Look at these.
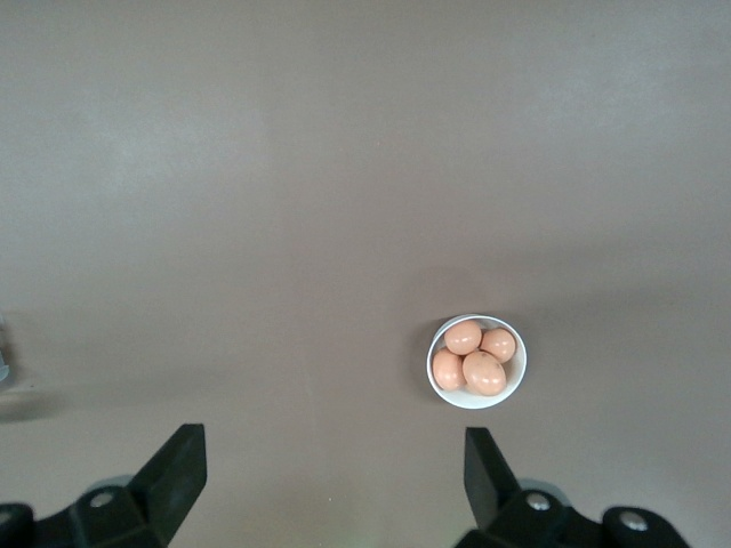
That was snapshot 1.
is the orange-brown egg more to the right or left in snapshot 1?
Right

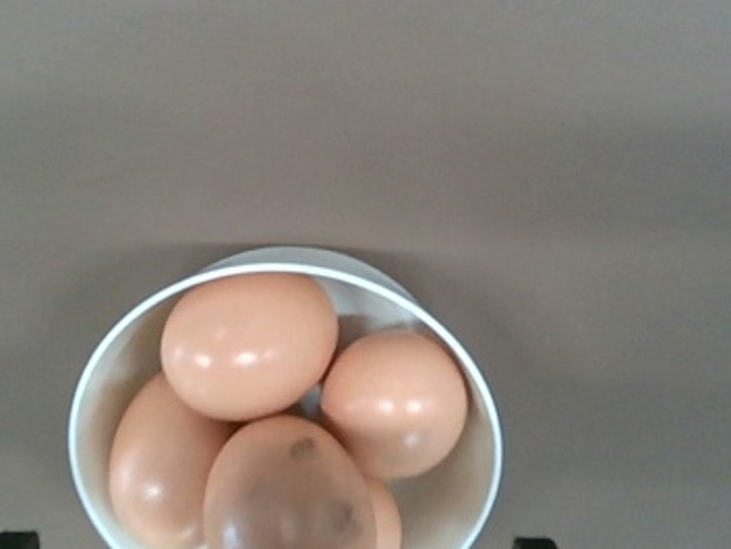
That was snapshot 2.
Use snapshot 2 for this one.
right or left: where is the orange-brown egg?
Left

